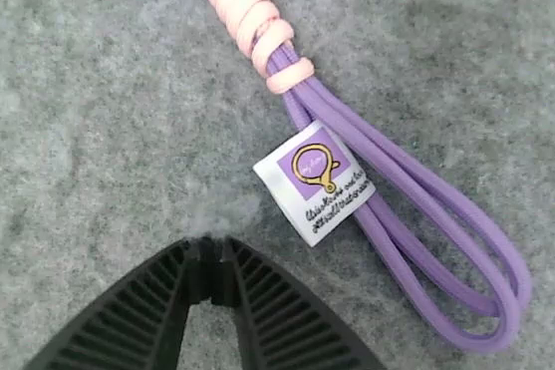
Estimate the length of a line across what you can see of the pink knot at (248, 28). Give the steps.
Real size ≈ 1.6 cm
Edges: (232, 39), (277, 10)
Size in the image = √((277 − 232)² + (39 − 10)²) = 54 px
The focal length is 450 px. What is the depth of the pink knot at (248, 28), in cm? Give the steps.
Distance from the camera = focal length × real size / size in the image = 450 × 1.6 / 54 = 13.3 cm
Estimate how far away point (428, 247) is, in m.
0.137
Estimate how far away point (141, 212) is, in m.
0.135
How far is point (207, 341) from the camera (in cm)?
13.1
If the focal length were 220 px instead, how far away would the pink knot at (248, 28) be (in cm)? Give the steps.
Distance from the camera = focal length × real size / size in the image = 220 × 1.6 / 54 = 6.5 cm
